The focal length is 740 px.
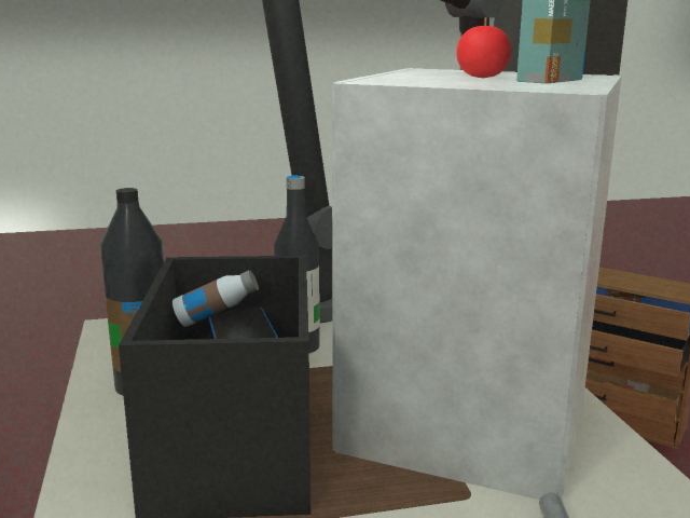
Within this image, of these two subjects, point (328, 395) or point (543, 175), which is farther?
point (328, 395)

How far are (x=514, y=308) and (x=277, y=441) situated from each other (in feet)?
1.003

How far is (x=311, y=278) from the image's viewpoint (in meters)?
1.234

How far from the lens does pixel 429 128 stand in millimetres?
808

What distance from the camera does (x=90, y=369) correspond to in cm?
121.3

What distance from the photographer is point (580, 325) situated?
809mm

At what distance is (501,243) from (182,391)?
0.384m

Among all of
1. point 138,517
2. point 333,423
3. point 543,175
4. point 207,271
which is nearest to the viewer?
point 543,175

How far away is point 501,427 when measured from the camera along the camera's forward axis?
2.882ft

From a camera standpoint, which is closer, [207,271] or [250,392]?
[250,392]

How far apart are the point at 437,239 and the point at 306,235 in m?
0.413

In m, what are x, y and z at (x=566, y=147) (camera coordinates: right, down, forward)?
(0.228, -0.115, 0.758)

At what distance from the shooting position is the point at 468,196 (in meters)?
0.813

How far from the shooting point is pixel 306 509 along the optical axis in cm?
85.9

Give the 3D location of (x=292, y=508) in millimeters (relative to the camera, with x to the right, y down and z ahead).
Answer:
(-61, 289, 857)

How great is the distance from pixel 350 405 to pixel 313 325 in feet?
1.068

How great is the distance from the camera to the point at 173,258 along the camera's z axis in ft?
3.479
